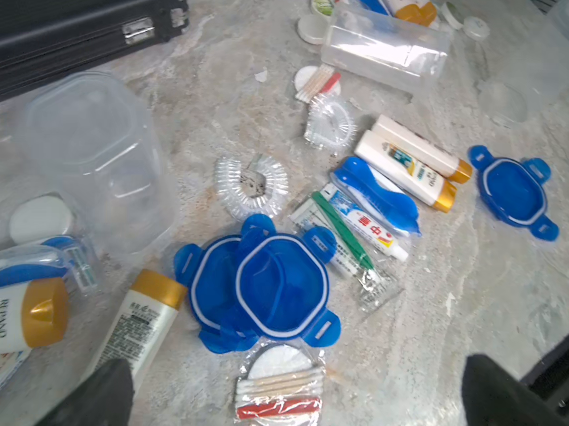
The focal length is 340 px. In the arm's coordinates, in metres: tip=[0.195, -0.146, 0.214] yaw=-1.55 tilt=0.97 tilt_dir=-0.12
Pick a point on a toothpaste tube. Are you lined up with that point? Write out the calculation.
Toothpaste tube: pixel (354, 215)
Going straight down, the gripper lands at: (245, 366)
Error right in the image ≈ 0.104 m
Error up in the image ≈ 0.129 m
Image right, in the arm's axes = (cos(yaw), sin(yaw)) = (cos(-1.55), sin(-1.55)) = (0.021, -1.000)
Image up, in the arm's axes = (-sin(yaw), cos(yaw)) = (1.000, 0.021)
Move = error right × image right + error up × image up = 0.104 × (0.021, -1.000) + 0.129 × (1.000, 0.021) = (0.131, -0.101) m
Target = tip + move = (0.195, -0.146) + (0.131, -0.101) = (0.326, -0.247) m
Distance to move = √(0.131² + (-0.101)²) = 0.165 m
Lined up (within 0.02 m)? 0.165 ≥ 0.02, so no
